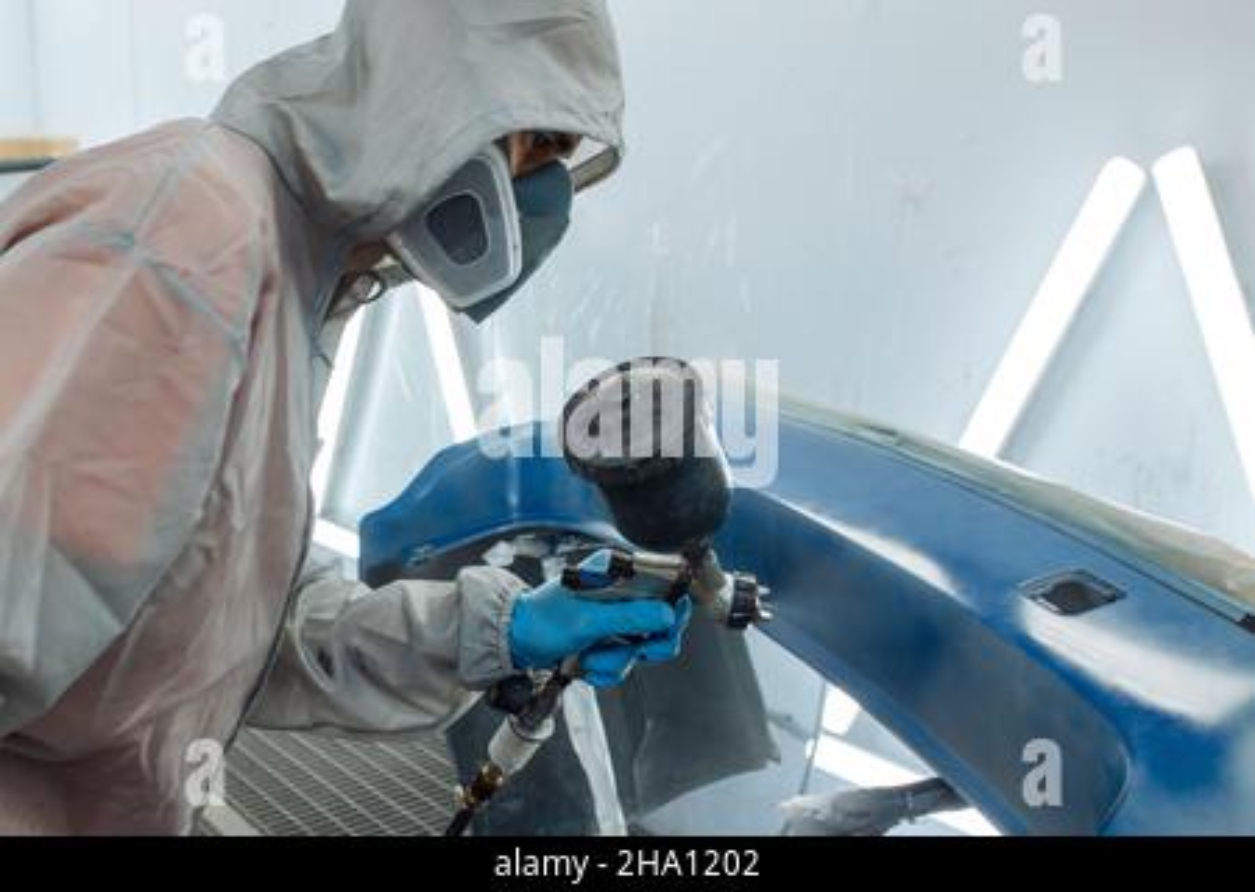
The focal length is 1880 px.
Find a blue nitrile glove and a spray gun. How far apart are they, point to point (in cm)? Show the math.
Blue nitrile glove: pixel (595, 628), depth ≈ 136.2 cm
Spray gun: pixel (653, 517), depth ≈ 124.9 cm
Difference across the image ≈ 9.4 cm
Depth difference = 136.2 - 124.9 = 11.3 cm
Straight-line distance = √(difference across the image² + depth difference²) = √(9.4² + 11.3²) = 14.7 cm
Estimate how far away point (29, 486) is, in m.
1.06
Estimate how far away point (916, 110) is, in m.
2.00
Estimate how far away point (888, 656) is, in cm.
135.6
